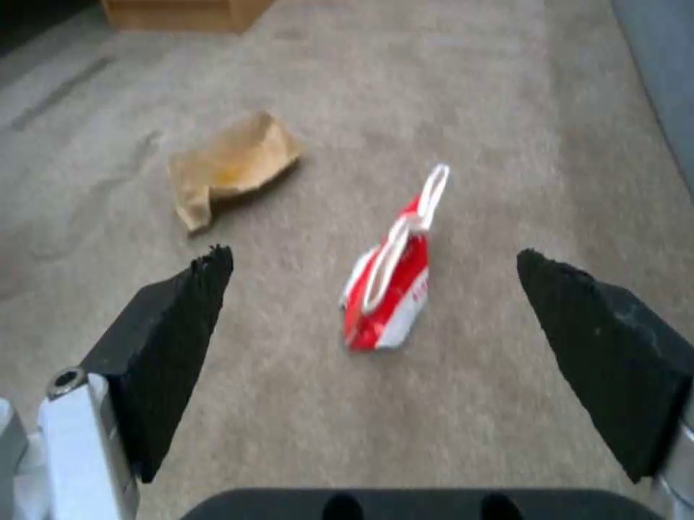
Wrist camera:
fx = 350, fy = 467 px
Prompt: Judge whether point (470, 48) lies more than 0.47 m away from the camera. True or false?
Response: true

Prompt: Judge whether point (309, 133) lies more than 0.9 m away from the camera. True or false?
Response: false

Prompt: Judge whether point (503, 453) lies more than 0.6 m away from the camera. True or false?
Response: false

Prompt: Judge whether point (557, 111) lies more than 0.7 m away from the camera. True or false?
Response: false

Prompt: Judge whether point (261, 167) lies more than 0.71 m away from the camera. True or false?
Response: false

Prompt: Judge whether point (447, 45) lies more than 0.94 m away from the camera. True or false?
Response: false

